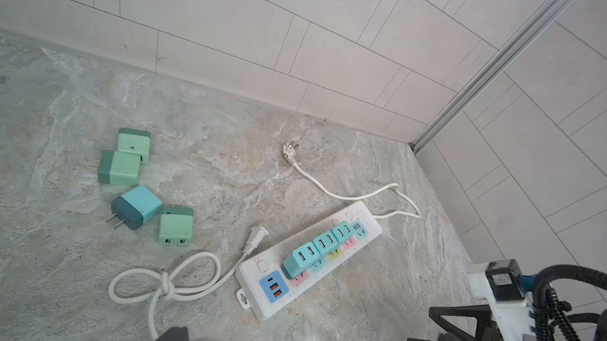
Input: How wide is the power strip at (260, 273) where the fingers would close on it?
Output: roughly 76 mm
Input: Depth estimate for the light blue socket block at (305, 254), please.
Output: roughly 369 mm
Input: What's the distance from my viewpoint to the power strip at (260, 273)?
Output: roughly 370 mm
